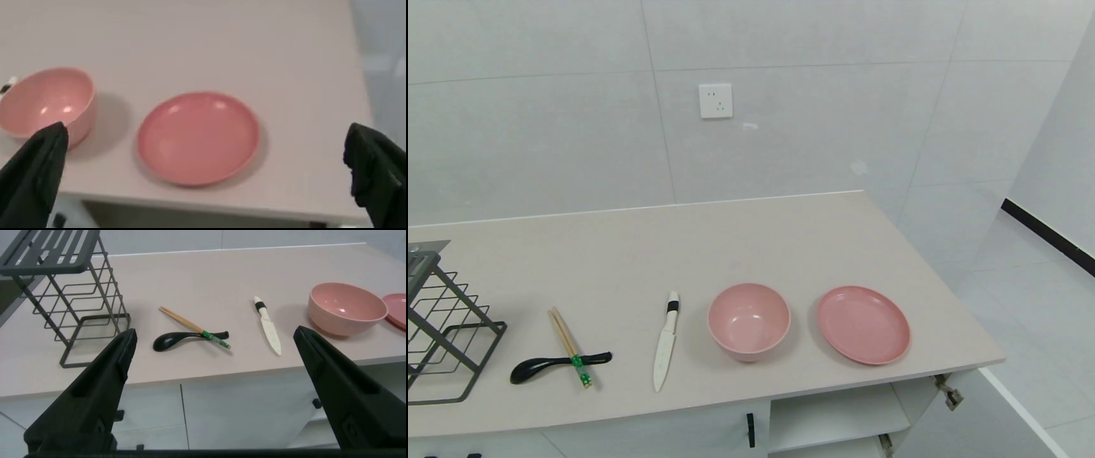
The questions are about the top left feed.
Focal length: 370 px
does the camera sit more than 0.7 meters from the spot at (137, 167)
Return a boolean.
false
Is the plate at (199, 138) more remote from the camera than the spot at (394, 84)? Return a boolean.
false
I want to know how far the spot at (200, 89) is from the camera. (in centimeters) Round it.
60 centimeters
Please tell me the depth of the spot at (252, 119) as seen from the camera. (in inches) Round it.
20 inches
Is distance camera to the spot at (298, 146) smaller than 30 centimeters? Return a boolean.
false
